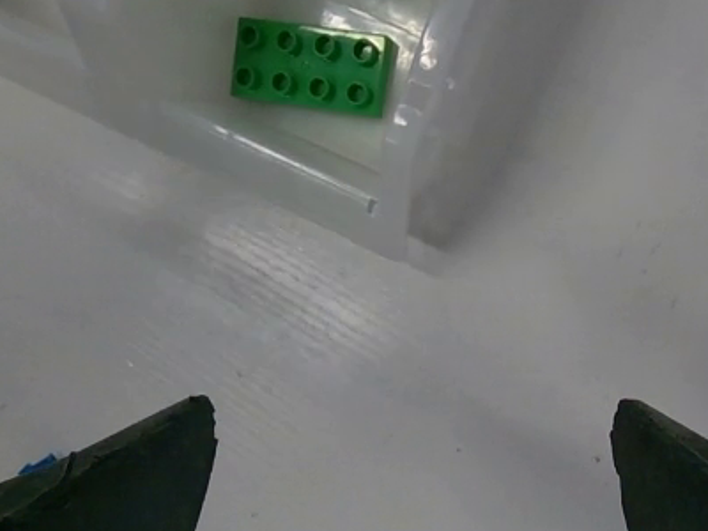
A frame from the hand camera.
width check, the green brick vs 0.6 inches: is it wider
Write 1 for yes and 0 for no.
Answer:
1
